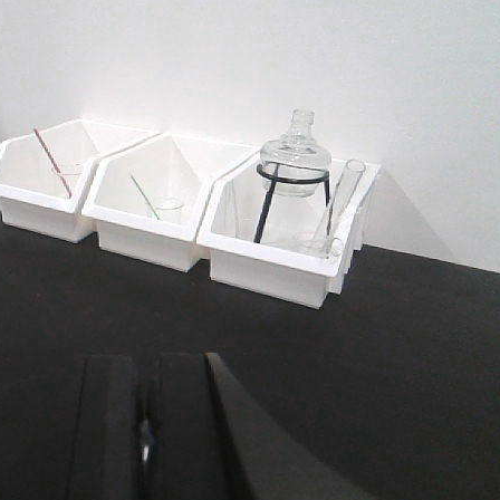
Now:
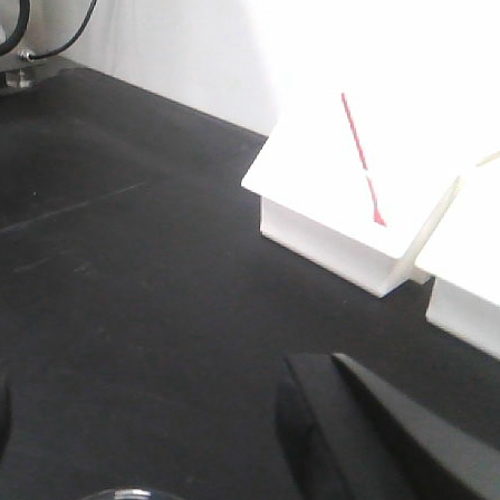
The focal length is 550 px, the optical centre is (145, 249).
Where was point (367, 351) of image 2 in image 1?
[65, 267]
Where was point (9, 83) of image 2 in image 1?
out of view
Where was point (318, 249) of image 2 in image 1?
[37, 222]
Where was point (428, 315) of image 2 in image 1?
[99, 245]
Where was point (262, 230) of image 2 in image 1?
[4, 221]
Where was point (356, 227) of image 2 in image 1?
[50, 200]
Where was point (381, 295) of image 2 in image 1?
[76, 241]
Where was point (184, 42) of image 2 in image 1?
out of view
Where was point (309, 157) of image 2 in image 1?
[24, 169]
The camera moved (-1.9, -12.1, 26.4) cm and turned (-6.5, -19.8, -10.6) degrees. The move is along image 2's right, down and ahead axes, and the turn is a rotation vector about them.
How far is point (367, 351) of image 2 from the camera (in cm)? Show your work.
In image 1: (65, 267)
Lens distortion: small
Corrected for the turn = (65, 267) rotated by (6.5, 19.8, 10.6) degrees = (260, 207)
Disparity in y = 207 - 351 = -144 px
Pixels from centre = 207 - 249 = -42 px
Depth = (focal length · move down - pixels from centre · move ahead) / disparity = (550 · (-12.1) - (-42) · 26.4) / (-144) = (-6655 - (-1108.8)) / (-144) = -5546.2 / (-144) = 38.5 cm
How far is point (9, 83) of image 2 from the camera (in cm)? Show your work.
In image 1: out of view, so can't triangulate
Estimated depth ≈ 89.8 cm
